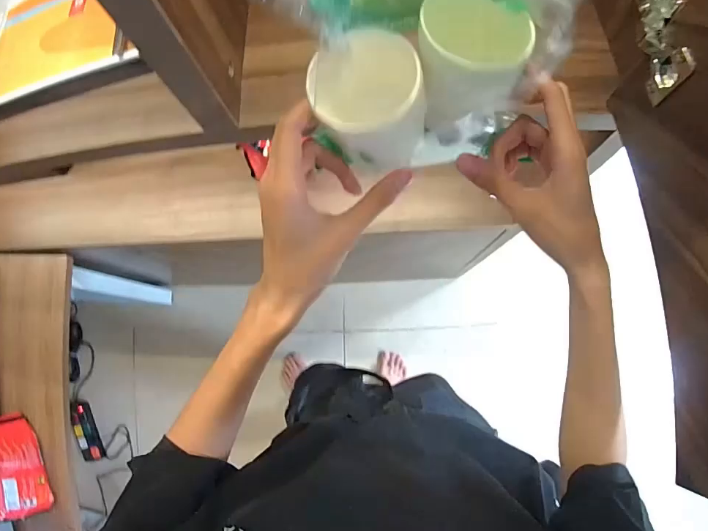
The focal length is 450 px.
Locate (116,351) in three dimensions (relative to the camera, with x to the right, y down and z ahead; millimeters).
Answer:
(-913, 346, 1543)

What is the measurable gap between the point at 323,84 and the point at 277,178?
7.0 centimetres

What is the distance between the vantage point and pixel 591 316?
1.012ft

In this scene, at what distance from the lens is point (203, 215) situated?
836 mm

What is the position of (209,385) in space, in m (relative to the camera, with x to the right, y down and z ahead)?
(-0.117, 0.100, 0.348)

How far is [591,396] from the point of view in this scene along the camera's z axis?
334 mm

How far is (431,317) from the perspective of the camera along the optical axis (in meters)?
1.55

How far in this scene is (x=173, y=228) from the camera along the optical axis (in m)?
0.85

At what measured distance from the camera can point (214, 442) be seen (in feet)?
1.18

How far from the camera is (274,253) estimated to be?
309 mm

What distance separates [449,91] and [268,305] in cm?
19.2

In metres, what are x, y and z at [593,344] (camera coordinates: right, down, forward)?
(0.190, 0.066, 0.318)

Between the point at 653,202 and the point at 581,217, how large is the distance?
0.10 meters

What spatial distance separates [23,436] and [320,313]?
1.01 meters

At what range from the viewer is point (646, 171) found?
30.8 centimetres

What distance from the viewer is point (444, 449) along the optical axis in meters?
0.46
